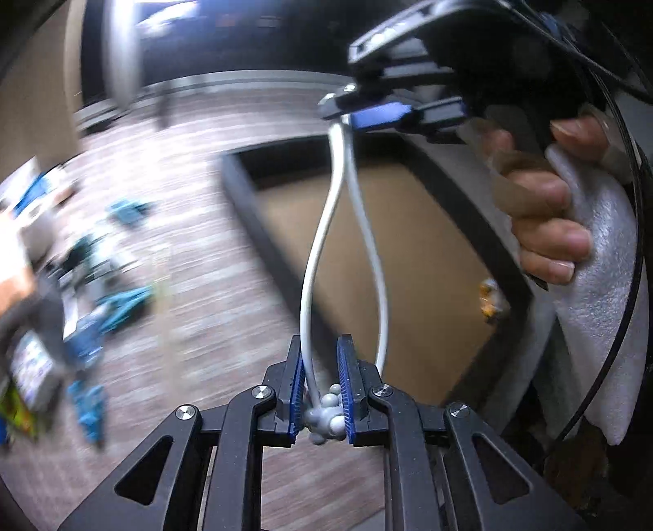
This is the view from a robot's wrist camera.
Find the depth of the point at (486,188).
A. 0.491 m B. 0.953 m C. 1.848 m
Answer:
A
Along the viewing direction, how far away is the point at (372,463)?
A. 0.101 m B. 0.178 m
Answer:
B
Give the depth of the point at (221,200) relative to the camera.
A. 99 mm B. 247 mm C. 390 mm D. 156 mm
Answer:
B
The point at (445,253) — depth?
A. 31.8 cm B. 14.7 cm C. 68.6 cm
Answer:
A
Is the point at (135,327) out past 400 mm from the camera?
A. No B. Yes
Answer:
A
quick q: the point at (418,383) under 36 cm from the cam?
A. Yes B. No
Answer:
A
